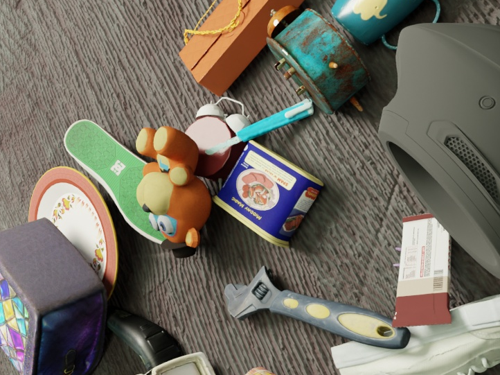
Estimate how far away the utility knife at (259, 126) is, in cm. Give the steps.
Edges: (206, 154), (313, 103)
True span parallel to the image plane: about 15.3 cm
Span in the image = sqrt((313 - 206)^2 + (154 - 103)^2) = 119 px
Focal length: about 640 px
Distance = focal length * true span / span in the image = 640 * 15.3 / 119 = 82.3 cm
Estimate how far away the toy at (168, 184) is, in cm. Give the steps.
Edges: (155, 129), (189, 256)
True span parallel to the image plane: about 17.2 cm
Span in the image = sqrt((189 - 155)^2 + (256 - 129)^2) = 131 px
Distance = focal length * true span / span in the image = 640 * 17.2 / 131 = 84.0 cm
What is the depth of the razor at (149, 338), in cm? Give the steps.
Edges: (113, 307), (164, 362)
True span parallel to the image plane: about 10.6 cm
Span in the image = sqrt((164 - 113)^2 + (362 - 307)^2) = 75 px
Distance = focal length * true span / span in the image = 640 * 10.6 / 75 = 90.5 cm
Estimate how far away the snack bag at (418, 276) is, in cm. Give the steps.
Edges: (421, 214), (421, 325)
True span parallel to the image plane: about 11.5 cm
Span in the image = 325 - 214 = 111 px
Distance = focal length * true span / span in the image = 640 * 11.5 / 111 = 66.3 cm
